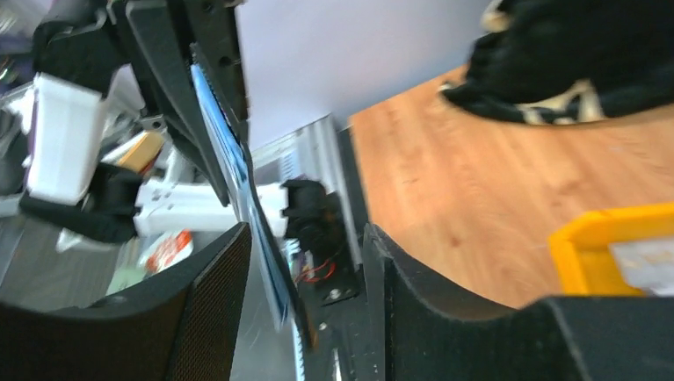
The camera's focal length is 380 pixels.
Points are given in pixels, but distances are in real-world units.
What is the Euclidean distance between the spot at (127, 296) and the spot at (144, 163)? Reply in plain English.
Around 91.3 cm.

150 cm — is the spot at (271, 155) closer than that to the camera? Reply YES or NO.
YES

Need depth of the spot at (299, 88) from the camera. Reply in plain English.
I'd say 75.4 cm.

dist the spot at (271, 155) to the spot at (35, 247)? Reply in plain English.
approx 302.8 cm

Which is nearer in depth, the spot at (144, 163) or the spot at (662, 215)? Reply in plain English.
The spot at (662, 215) is nearer.

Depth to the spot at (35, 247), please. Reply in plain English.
That's 283.8 cm.

